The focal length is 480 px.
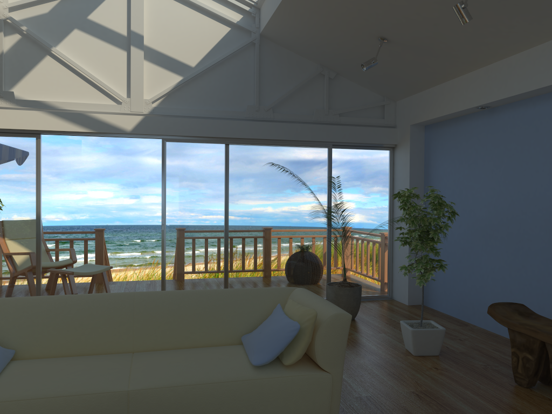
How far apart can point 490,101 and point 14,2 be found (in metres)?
4.91

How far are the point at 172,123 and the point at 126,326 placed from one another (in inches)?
116

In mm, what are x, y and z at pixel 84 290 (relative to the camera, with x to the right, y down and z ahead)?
(-2660, 1159, 6653)

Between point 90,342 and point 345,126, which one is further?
point 345,126

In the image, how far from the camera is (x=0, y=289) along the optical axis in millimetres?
5104

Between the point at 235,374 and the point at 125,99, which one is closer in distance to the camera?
the point at 235,374

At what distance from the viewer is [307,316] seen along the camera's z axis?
2.70 meters

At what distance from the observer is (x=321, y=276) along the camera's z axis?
5957mm

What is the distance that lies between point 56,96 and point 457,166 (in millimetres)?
4428

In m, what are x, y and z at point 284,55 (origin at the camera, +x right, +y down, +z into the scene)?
(0.11, -1.84, 5.82)

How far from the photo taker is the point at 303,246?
19.3 ft

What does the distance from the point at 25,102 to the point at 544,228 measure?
5.21m

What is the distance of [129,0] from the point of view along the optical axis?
5.36 m

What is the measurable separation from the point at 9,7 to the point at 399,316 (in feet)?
17.5

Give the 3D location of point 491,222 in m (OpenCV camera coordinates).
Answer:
(2.12, 0.15, 4.70)

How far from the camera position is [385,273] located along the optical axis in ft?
20.5

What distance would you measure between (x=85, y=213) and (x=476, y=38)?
969 centimetres

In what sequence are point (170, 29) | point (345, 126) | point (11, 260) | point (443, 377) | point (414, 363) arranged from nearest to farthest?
1. point (443, 377)
2. point (414, 363)
3. point (11, 260)
4. point (170, 29)
5. point (345, 126)

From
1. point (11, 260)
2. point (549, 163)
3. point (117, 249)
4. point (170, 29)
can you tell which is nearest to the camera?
point (549, 163)

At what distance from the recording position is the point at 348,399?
10.1 ft

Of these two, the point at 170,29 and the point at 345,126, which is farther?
the point at 345,126

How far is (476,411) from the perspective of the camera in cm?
292

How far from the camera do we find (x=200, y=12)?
219 inches
